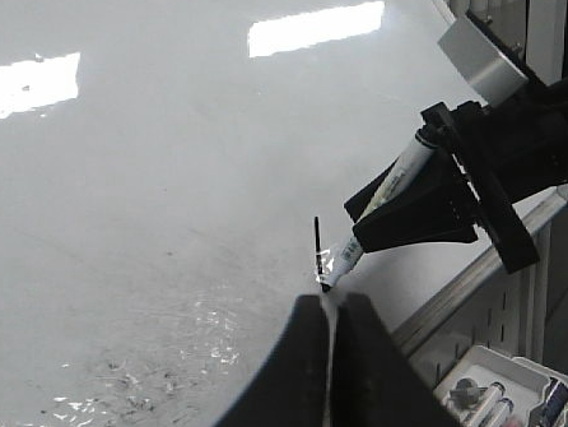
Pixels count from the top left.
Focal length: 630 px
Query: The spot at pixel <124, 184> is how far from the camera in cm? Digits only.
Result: 38.6
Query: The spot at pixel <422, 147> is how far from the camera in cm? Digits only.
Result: 38.2
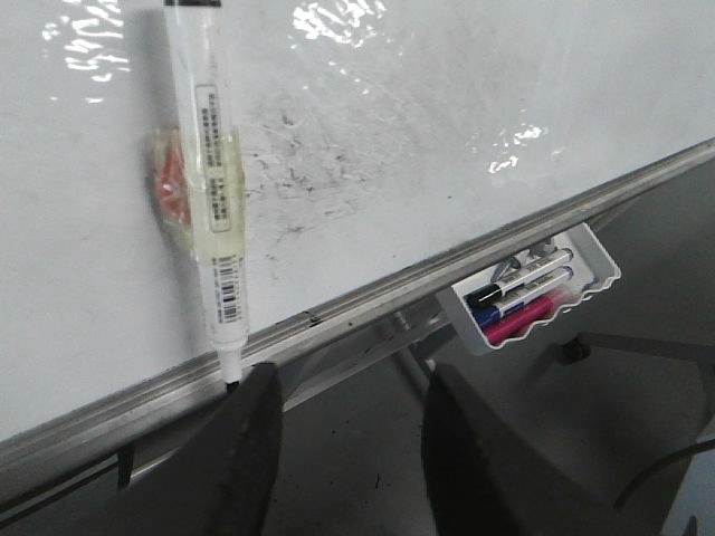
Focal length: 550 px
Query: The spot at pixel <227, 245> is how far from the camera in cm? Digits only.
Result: 17.7
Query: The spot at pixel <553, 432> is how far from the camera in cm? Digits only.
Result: 130.4
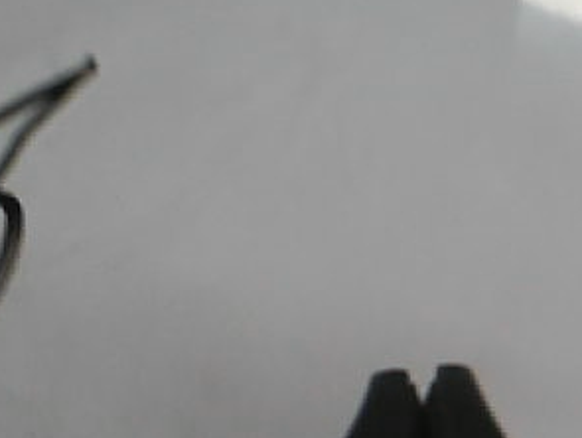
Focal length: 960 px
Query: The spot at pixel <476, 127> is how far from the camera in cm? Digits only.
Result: 23.2
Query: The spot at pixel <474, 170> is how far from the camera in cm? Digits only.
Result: 22.9
